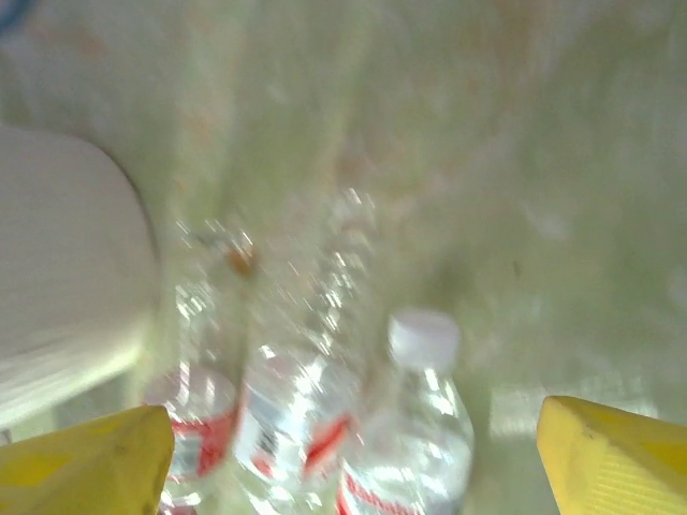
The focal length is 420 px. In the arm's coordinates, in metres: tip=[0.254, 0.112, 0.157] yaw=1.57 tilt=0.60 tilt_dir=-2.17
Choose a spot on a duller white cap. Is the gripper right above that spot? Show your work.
Duller white cap: at (423, 335)
Going straight down, the gripper lands at: (488, 299)
Error right in the image: about -0.021 m
Error up in the image: about -0.011 m
Image right, in the arm's axes = (cos(yaw), sin(yaw)) = (cos(1.57), sin(1.57)) = (0.001, 1.000)
Image up, in the arm's axes = (-sin(yaw), cos(yaw)) = (-1.000, 0.001)
Move = error right * image right + error up * image up = -0.021 * (0.001, 1.000) + (-0.011) * (-1.000, 0.001) = (0.011, -0.021) m
Goal = tip + move = (0.254, 0.112) + (0.011, -0.021) = (0.265, 0.091) m
Length of the move = sqrt(0.011^2 + (-0.021)^2) = 0.024 m
Lined up (within 0.02 m)? 0.024 >= 0.02, so no
